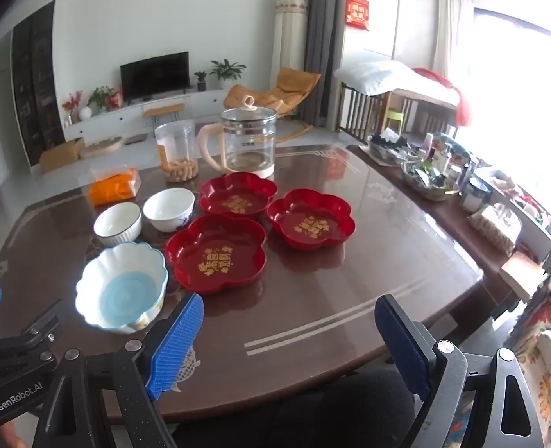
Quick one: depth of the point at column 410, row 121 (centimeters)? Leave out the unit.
277.2

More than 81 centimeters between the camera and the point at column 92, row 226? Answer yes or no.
No

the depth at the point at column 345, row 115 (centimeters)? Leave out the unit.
238.9

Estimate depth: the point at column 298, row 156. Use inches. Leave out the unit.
30.9

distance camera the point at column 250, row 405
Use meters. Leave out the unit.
0.245

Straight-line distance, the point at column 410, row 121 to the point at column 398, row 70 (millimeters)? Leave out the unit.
1466

